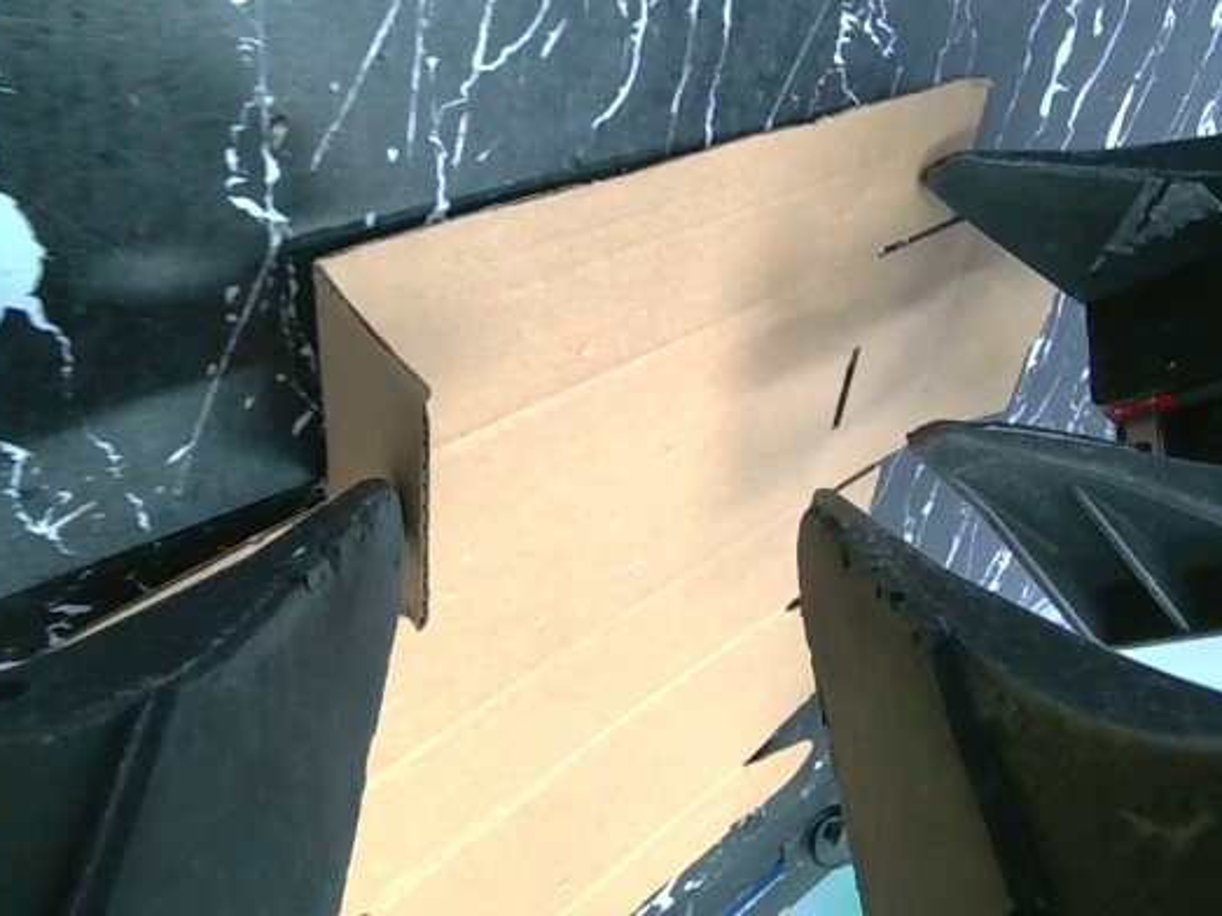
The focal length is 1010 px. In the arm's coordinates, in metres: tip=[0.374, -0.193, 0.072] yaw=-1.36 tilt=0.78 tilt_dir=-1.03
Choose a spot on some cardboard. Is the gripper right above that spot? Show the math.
Cardboard: at (589, 344)
Spot straight below the gripper: (396, 333)
Error right in the picture ≈ 0.046 m
Error up in the picture ≈ -0.025 m
Picture right, in the arm's axes = (cos(yaw), sin(yaw)) = (cos(-1.36), sin(-1.36)) = (0.209, -0.978)
Picture up, in the arm's axes = (-sin(yaw), cos(yaw)) = (0.978, 0.209)
Move = error right * picture right + error up * picture up = 0.046 * (0.209, -0.978) + (-0.025) * (0.978, 0.209) = (-0.015, -0.050) m
Goal = tip + move = (0.374, -0.193) + (-0.015, -0.050) = (0.359, -0.243) m
Length of the move = sqrt((-0.015)^2 + (-0.050)^2) = 0.052 m
Lined up (within 0.02 m)? 0.052 >= 0.02, so no
